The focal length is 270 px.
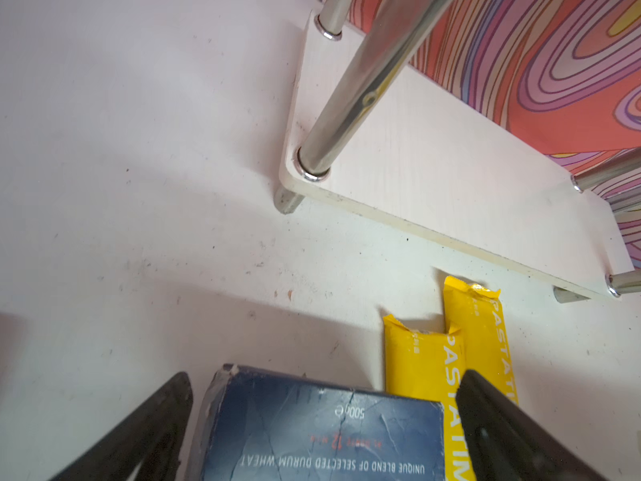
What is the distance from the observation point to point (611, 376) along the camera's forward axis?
1.374 ft

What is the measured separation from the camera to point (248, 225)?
0.236 metres

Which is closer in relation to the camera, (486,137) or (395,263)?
(395,263)

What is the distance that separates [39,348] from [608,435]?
0.624 m

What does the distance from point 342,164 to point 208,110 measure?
0.142 meters

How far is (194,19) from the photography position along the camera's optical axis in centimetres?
28.0

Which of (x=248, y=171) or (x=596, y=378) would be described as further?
(x=596, y=378)

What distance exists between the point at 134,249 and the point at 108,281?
0.082ft

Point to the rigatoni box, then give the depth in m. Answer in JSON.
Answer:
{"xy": [311, 437], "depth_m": 0.138}

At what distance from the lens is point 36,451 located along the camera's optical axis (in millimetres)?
146

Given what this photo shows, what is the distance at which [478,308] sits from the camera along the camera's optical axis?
0.292m

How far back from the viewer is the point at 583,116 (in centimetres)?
53.3

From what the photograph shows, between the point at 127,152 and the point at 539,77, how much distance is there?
2.145 ft

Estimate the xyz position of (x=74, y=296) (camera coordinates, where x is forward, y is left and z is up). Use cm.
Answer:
(17.1, 15.5, -3.3)

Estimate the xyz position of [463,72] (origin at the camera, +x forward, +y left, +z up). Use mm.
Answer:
(491, -266, 292)

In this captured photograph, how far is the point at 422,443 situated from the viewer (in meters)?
0.161

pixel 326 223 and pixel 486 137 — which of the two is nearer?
pixel 326 223

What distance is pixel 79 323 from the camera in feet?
0.553
